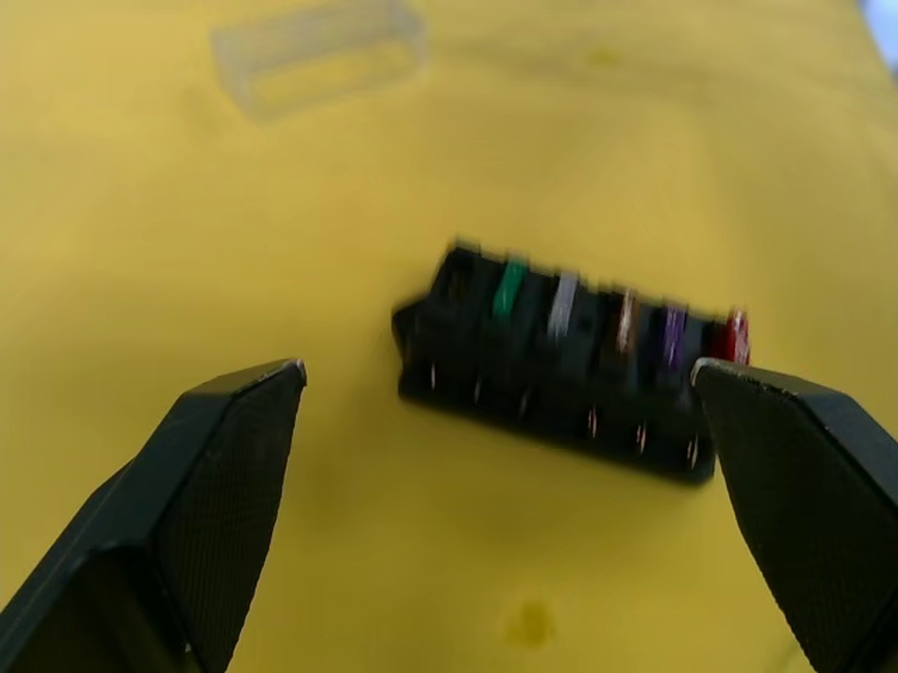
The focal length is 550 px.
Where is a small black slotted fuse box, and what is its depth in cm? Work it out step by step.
Pixel: (519, 347)
Edge pixels: (543, 436), (584, 284)
Size in the image = √((584 − 543)² + (436 − 284)²) = 157 px
Actual size ≈ 4.4 cm
Depth = focal length × actual size ÷ size in the image = 550 × 4.4 ÷ 157 = 15.4 cm
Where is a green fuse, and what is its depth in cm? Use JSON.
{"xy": [515, 269], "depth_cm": 15.3}
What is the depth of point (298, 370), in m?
0.097
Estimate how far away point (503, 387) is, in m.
0.151
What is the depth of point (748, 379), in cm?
8.3
